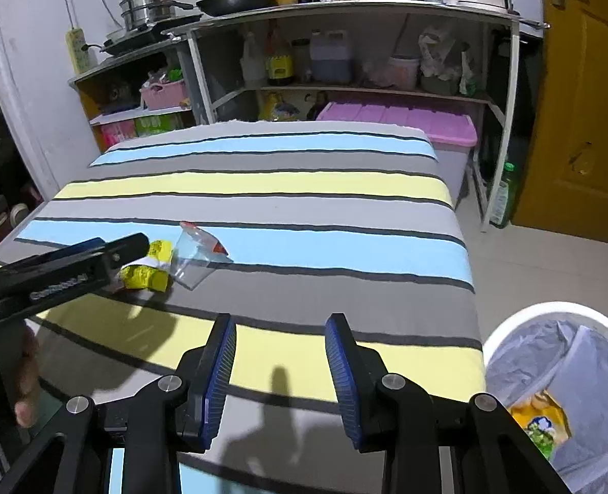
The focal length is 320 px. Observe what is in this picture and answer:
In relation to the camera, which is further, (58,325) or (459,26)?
(459,26)

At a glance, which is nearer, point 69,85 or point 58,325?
point 58,325

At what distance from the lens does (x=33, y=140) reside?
96.0cm

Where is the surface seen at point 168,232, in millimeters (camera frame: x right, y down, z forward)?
(-139, -15, 302)

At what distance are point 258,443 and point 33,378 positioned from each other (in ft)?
0.500

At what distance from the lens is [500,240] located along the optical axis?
96.2cm

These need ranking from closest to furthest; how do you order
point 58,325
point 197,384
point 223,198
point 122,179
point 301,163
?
point 197,384 → point 58,325 → point 223,198 → point 301,163 → point 122,179

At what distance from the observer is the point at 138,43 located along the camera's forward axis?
2.954 ft

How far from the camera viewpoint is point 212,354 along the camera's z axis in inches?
3.56

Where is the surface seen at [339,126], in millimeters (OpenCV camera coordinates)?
(55, -179, 441)

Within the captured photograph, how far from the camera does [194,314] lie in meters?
0.223

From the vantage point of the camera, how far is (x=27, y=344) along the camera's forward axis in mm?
135

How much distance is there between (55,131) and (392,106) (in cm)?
147.6

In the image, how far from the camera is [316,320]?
0.211 metres

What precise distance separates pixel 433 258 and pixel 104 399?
0.892 feet

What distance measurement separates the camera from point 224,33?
40.77 inches

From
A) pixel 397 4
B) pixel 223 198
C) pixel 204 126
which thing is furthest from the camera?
pixel 397 4

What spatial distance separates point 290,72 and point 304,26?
0.208m

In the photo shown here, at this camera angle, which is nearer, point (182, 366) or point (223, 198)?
point (182, 366)

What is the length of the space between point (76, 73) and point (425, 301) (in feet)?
5.332

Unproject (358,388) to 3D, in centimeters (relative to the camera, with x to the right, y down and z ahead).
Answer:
(1.5, 3.8, 7.9)

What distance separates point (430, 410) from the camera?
2.61 inches

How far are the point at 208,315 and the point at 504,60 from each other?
1.238 m
